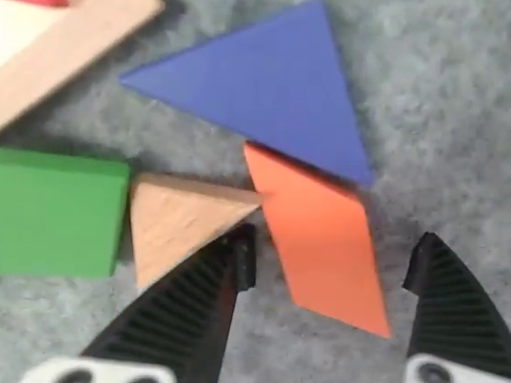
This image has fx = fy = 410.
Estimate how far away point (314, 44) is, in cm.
9.2
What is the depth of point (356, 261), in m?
0.115
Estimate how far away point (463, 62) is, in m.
0.107
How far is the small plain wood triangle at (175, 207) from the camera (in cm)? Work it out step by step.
Real span ≈ 2.3 cm
Edge pixels: (152, 174), (202, 246)
Span in the image = √((202 − 152)² + (246 − 174)²) = 88 px
Distance = focal length × real span ÷ span in the image = 410 × 2.3 ÷ 88 = 10.7 cm
